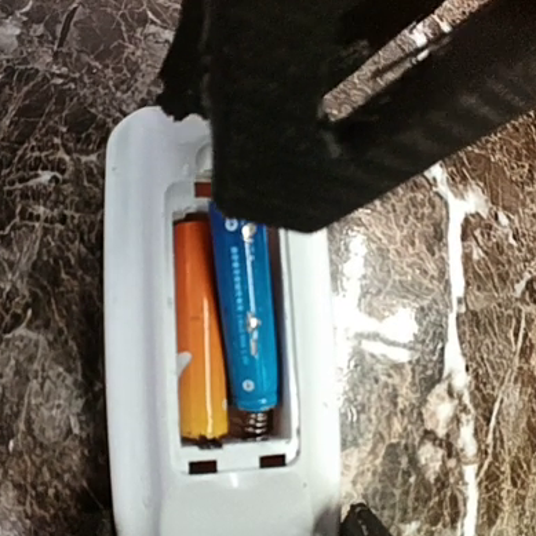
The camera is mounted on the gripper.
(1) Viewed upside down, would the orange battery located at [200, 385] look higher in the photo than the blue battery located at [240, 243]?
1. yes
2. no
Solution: 1
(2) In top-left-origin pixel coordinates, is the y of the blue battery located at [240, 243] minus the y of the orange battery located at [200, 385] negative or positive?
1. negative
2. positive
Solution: 1
